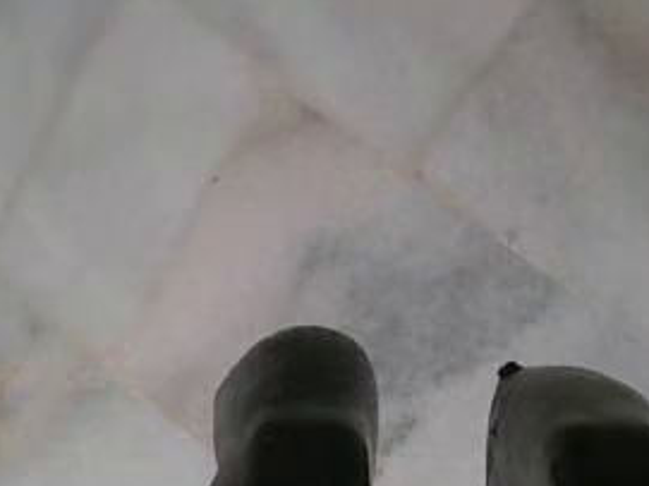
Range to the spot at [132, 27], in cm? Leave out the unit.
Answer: 78.3
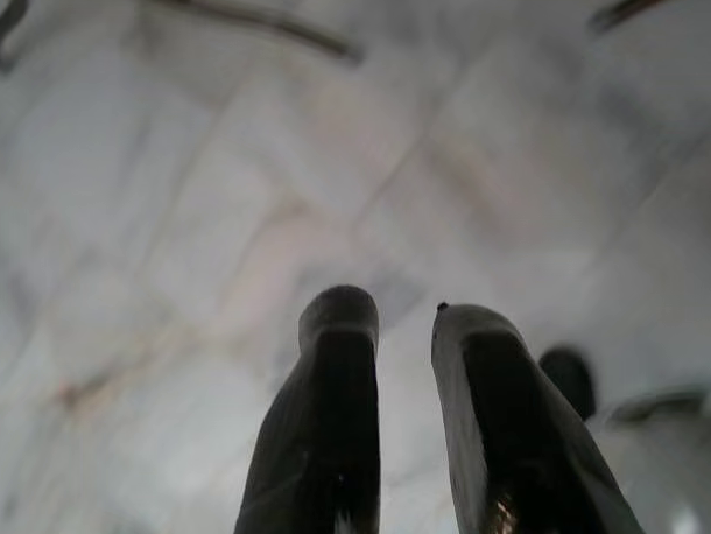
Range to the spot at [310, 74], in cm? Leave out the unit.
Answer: 73.2
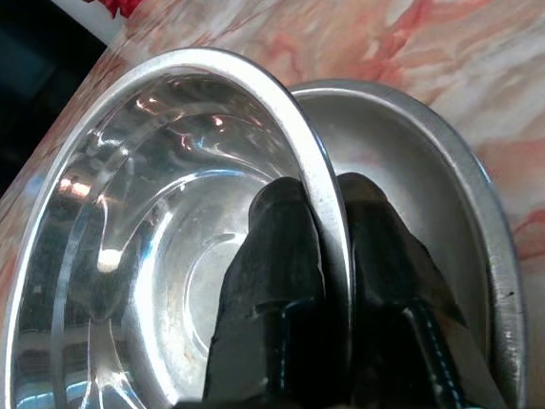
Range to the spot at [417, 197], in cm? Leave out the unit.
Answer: 12.7
